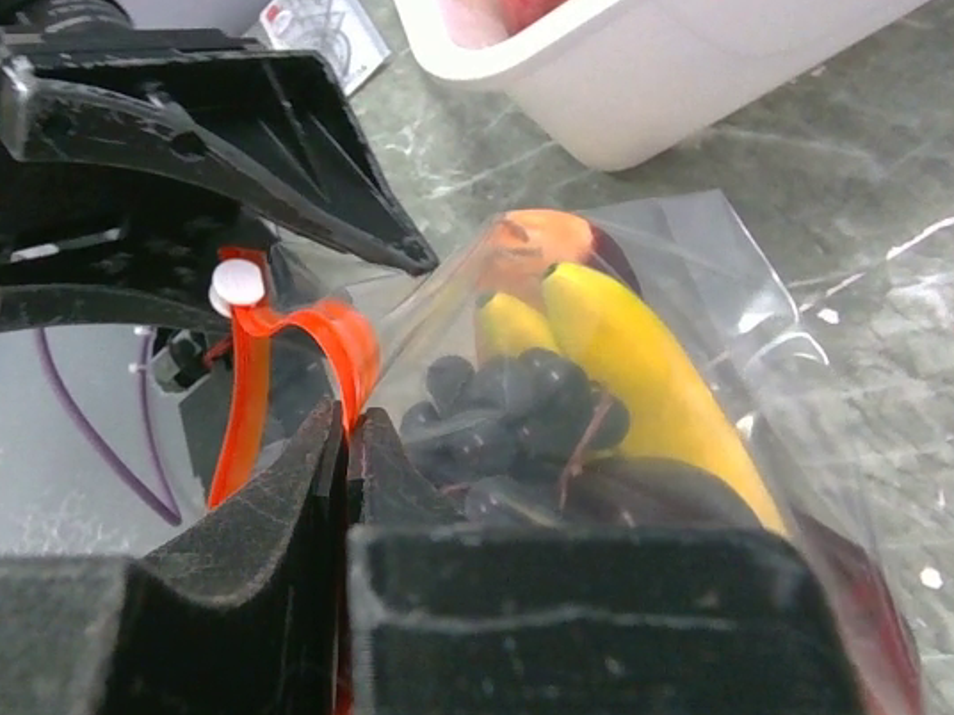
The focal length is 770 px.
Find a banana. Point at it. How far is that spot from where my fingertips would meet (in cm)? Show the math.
Where the fingertips would meet: at (352, 419), depth: about 14.9 cm
Banana: at (511, 329), depth: about 25.4 cm
Forward = object depth - fingertip depth = 25.4 - 14.9 = 10.5 cm
Right of the fingertips: about 4.8 cm
Down from the fingertips: about -1.6 cm
Straight-line distance = sqrt(forward^2 + right^2 + down^2) = sqrt(10.5^2 + 4.8^2 + (-1.6)^2) = 11.7 cm
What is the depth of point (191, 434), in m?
0.559
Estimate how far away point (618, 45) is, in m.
0.313
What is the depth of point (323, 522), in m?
0.085
